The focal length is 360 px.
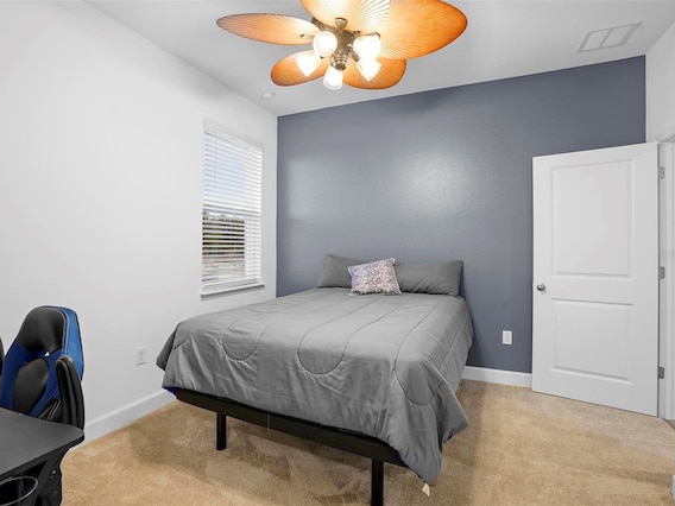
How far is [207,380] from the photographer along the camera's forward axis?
187cm

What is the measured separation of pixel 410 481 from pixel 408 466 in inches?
21.3

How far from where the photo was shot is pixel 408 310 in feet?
7.86

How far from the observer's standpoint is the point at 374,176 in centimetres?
376

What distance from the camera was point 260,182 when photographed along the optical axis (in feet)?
12.9

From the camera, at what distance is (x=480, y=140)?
3.36 m

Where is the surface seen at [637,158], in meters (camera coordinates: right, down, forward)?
(2.21, -0.70, 2.73)

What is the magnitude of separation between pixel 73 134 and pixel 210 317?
4.56 feet

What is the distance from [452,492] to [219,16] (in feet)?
10.1

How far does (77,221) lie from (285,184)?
2.36 m

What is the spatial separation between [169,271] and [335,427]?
1873mm

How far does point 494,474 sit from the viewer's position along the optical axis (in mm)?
1901

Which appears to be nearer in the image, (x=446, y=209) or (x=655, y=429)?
(x=655, y=429)

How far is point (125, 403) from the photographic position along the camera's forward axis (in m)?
2.41

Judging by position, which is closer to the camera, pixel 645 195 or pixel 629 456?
pixel 629 456

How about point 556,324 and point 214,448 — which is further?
point 556,324

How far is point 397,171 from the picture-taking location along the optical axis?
12.0 ft

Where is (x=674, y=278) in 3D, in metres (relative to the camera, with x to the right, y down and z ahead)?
(2.39, 0.18, 2.65)

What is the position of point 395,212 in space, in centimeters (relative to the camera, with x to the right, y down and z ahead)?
(58, -42, 368)

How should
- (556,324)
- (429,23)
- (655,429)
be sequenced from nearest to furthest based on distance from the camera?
(429,23) → (655,429) → (556,324)

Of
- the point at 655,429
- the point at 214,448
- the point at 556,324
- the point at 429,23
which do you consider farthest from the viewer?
the point at 556,324

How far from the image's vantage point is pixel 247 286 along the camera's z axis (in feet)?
12.1

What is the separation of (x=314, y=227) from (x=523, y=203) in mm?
2075
